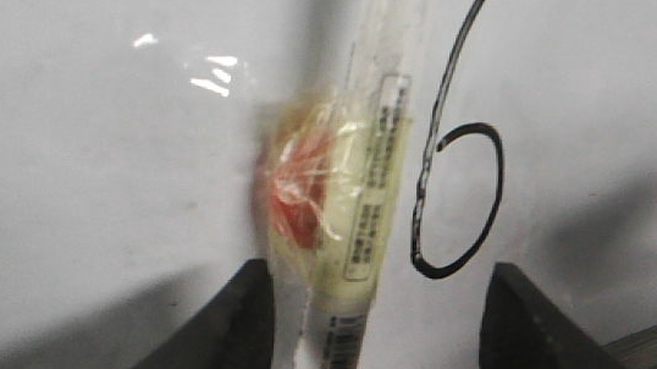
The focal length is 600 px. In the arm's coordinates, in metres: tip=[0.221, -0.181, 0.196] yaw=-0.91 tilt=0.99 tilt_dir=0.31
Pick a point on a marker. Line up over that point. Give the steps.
Marker: at (365, 194)
Going straight down, the gripper lands at: (353, 317)
Offset right in the image ≈ -0.007 m
Offset up in the image ≈ 0.020 m
Image right, in the arm's axes = (cos(yaw), sin(yaw)) = (cos(-0.91), sin(-0.91)) = (0.614, -0.790)
Image up, in the arm's axes = (-sin(yaw), cos(yaw)) = (0.790, 0.614)
Move = offset right · image right + offset up · image up = -0.007 · (0.614, -0.790) + 0.020 · (0.790, 0.614) = (0.012, 0.018) m
New position = tip + move = (0.221, -0.181) + (0.012, 0.018) = (0.233, -0.163) m
Length of the move = √(0.012² + 0.018²) = 0.022 m
Lined up already (within 0.02 m)? 0.022 ≥ 0.02, so no
